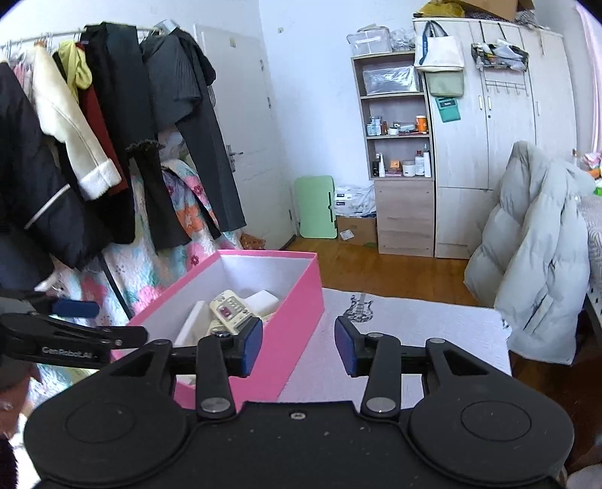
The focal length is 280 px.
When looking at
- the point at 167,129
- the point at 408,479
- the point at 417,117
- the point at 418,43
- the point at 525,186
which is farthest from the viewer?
the point at 417,117

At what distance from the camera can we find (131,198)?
2.545ft

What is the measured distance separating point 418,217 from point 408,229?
127 mm

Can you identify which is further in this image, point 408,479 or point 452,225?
point 452,225

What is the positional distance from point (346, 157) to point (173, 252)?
66.01 inches

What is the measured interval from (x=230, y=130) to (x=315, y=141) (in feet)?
2.639

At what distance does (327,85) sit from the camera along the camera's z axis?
78.44 inches

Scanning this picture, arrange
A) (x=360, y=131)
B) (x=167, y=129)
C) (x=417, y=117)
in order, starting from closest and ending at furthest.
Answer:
(x=167, y=129), (x=417, y=117), (x=360, y=131)

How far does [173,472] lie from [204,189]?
4.035 ft

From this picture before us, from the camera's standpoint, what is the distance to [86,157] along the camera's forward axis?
0.538 m

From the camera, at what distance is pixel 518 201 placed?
2.219 feet

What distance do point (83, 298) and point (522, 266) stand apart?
1345 mm

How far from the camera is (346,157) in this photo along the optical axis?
224.2 centimetres

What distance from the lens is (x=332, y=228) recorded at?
259.2cm

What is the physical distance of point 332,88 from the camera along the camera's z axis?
1985 millimetres

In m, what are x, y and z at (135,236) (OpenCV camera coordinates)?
(-0.587, -0.088, 0.882)

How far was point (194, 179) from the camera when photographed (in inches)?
45.18

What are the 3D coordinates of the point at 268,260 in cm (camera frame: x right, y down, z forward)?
(-5.5, 0.0, 48.9)

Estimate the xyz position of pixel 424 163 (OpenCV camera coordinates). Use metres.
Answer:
(0.889, -0.687, 1.770)

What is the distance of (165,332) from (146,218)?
0.787 m

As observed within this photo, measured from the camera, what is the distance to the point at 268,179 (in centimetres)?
230.6

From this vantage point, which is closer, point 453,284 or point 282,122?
point 453,284
